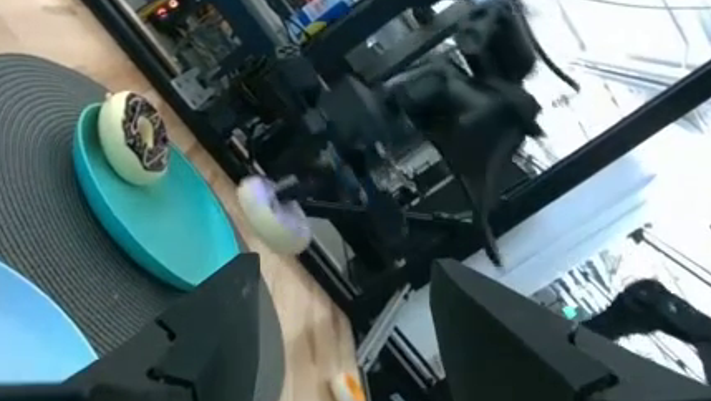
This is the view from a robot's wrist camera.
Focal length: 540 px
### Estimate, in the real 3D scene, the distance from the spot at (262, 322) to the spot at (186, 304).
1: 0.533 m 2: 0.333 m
1

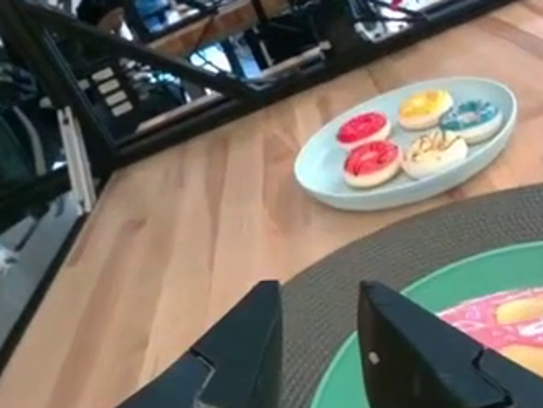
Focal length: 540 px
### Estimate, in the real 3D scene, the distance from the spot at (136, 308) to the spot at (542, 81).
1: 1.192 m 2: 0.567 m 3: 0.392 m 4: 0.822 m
3

